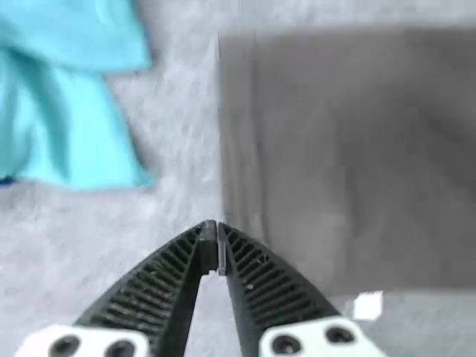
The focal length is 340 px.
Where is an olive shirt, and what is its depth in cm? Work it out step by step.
Location: (349, 149)
Endpoints: (347, 29), (350, 295)
Size in the image = √((350 - 347)² + (295 - 29)²) = 266 px
Physical size ≈ 16.2 cm
Depth = focal length · physical size / size in the image = 340 · 16.2 / 266 = 20.7 cm
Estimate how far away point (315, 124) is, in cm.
20.2
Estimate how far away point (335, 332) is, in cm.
7.6
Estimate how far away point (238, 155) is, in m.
0.205
